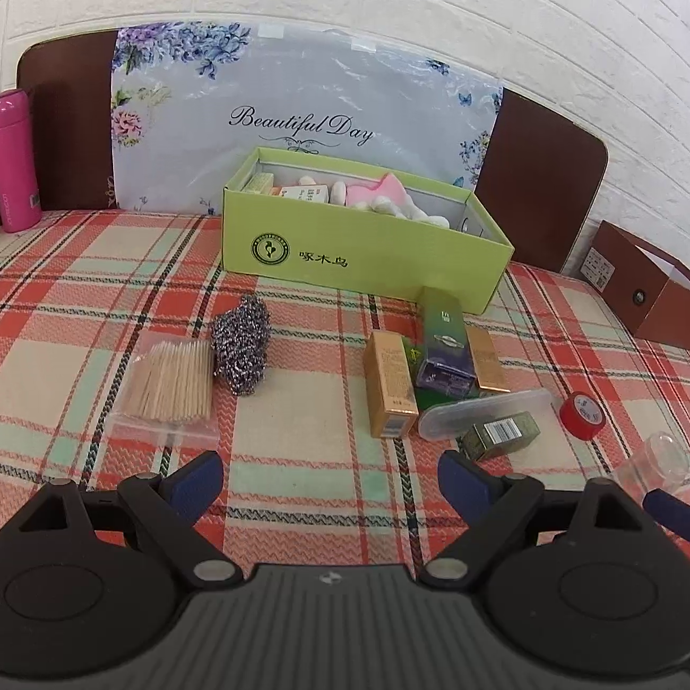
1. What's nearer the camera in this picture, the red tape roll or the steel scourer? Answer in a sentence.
Depth-wise, of the red tape roll and the steel scourer, the nearer is the steel scourer.
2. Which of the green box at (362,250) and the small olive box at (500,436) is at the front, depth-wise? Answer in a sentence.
Checking the green box at (362,250) against the small olive box at (500,436), the one with less depth is the small olive box.
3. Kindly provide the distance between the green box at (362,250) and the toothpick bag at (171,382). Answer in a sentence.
The 3D distance between the green box at (362,250) and the toothpick bag comes to 20.5 cm.
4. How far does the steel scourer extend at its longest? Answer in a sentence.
The longest side of the steel scourer is approximately 6.5 cm.
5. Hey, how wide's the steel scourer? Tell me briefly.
The estimated width of the steel scourer is 4.0 cm.
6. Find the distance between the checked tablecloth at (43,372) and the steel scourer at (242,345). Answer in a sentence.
The distance separating the checked tablecloth and the steel scourer is roughly 16.3 cm.
